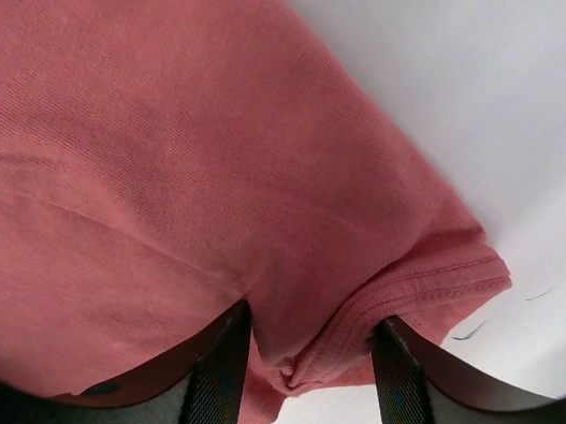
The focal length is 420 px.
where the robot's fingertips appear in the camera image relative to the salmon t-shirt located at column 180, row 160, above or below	below
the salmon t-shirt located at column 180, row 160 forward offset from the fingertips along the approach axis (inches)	0.5
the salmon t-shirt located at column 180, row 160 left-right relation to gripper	left
